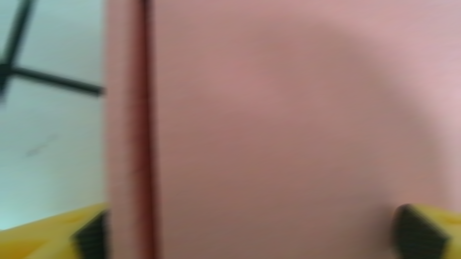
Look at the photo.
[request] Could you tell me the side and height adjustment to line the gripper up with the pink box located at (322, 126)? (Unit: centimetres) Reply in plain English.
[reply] Move the gripper 1.9 centimeters right and 2.3 centimeters up.
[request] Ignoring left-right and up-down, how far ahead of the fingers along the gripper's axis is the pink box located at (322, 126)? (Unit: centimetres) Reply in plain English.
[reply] The pink box located at (322, 126) is 1.5 centimeters ahead.
